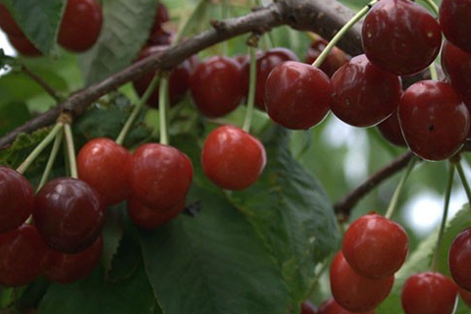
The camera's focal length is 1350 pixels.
depth reading for the cherry stem at pixel (342, 32) (inches): 14.1
measured depth of the cherry at pixel (433, 120) (inches): 13.4
measured distance the cherry at pixel (433, 120) to the cherry stem at pixel (342, 32) (inches): 1.4
the surface at (223, 85) depth value (inches): 18.0
the green leaf at pixel (222, 304) to the surface at (190, 313) straight line (inches): 0.4
the green leaf at pixel (222, 304) depth from viewpoint (inches): 15.8
distance camera to the surface at (190, 313) (inches): 15.6
